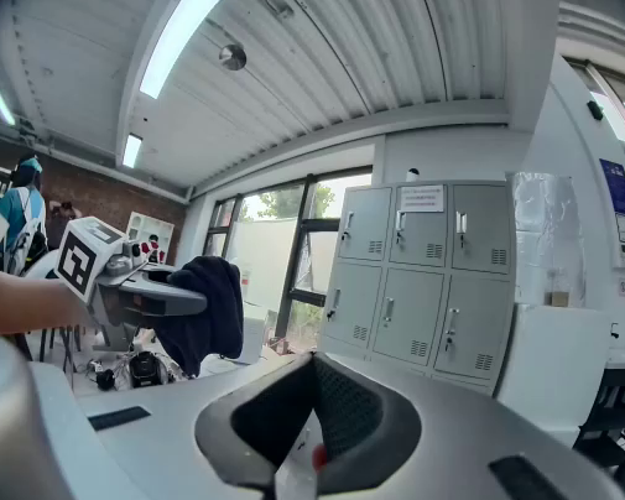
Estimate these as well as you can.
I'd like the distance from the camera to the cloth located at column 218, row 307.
About 7.9 inches.
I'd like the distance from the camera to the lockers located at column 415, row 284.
About 31.7 inches.
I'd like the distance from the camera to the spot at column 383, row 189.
About 40.1 inches.
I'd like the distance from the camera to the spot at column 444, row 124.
About 49.1 inches.
